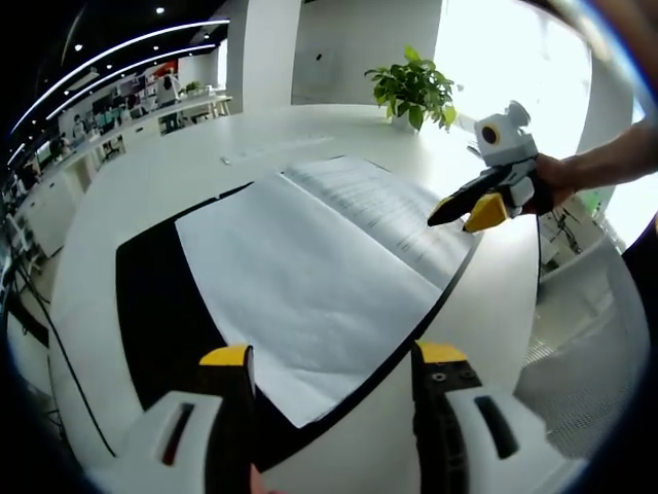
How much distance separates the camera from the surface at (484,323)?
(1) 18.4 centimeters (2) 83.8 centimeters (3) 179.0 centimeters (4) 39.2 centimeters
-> (1)
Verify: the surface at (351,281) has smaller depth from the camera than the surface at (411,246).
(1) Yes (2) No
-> (1)
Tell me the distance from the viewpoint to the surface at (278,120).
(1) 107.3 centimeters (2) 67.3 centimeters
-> (2)
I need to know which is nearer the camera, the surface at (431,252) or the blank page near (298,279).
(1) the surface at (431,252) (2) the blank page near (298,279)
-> (2)
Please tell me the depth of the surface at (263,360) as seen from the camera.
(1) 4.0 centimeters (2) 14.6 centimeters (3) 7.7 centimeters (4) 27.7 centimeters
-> (2)
